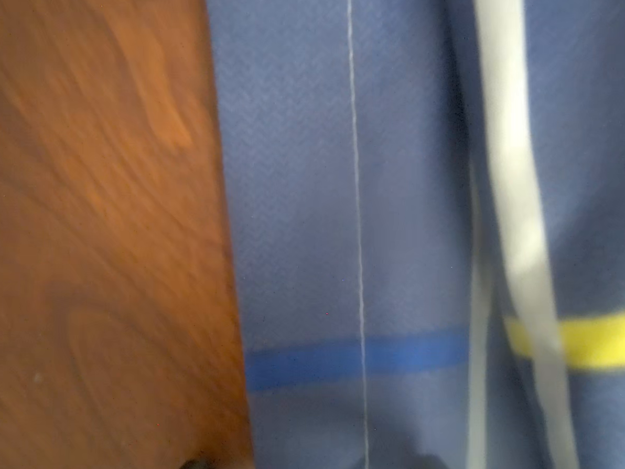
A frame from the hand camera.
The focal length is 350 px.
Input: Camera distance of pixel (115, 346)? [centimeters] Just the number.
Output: 9.0
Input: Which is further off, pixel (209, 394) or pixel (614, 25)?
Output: pixel (209, 394)
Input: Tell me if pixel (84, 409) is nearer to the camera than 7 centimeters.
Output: no
